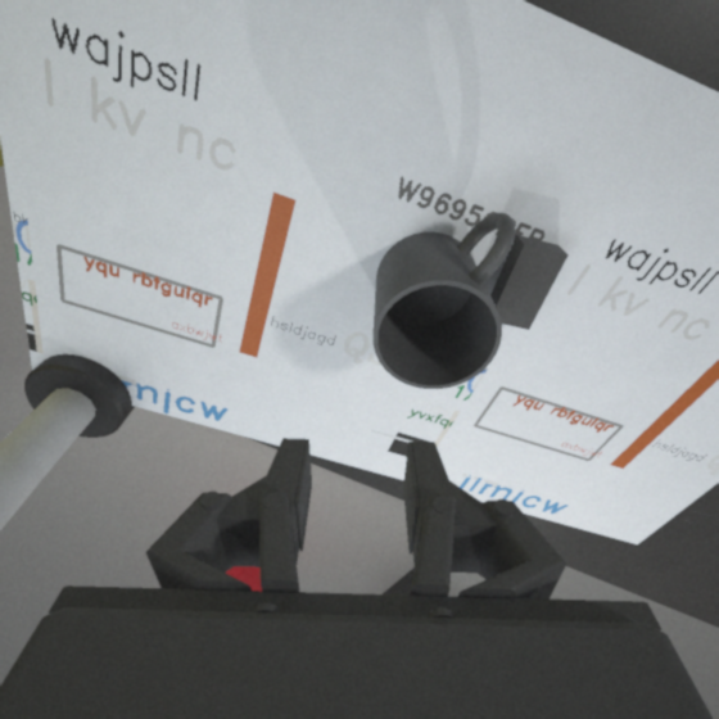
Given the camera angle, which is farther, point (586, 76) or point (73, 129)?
point (73, 129)

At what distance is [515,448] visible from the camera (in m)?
0.423

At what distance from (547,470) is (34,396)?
19.98 inches

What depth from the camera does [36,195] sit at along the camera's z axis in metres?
0.305

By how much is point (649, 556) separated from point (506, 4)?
589 mm

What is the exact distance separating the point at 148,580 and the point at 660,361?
233.5cm

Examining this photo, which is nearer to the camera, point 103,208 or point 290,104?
point 290,104

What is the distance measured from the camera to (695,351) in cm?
34.9

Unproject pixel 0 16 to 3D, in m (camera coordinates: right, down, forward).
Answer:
(-0.211, -0.202, 0.247)

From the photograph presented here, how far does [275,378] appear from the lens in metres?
0.389

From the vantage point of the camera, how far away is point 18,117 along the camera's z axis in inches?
10.90

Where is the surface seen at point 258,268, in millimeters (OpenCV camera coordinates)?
(-79, -71, 328)

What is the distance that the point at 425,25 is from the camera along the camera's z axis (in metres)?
0.239

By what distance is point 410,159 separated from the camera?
0.914ft

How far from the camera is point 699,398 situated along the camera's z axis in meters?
0.376

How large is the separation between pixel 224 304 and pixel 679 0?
0.344 m

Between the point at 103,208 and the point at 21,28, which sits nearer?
the point at 21,28
